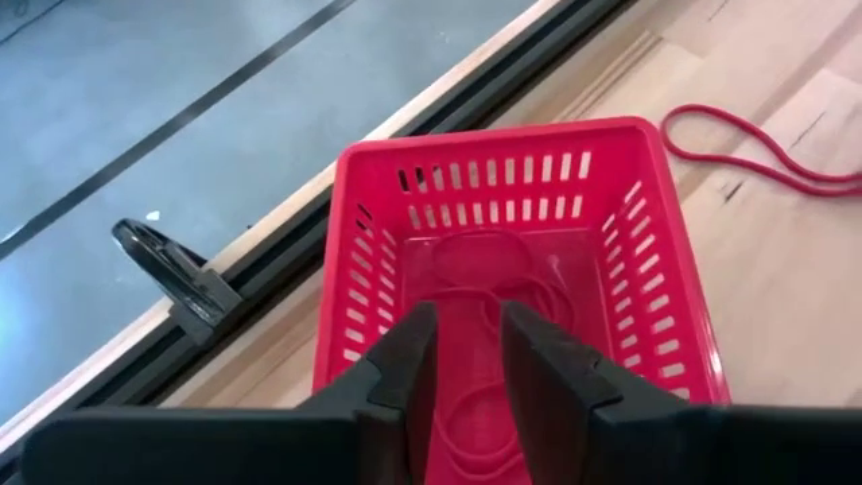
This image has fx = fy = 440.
> Sweeping your eyes across from the left edge, would the black frame rail located at (151, 369) be seen before or after the midpoint?
before
> Of the left or right border of the picture, which does the black frame rail located at (151, 369) sit nearer to?
left
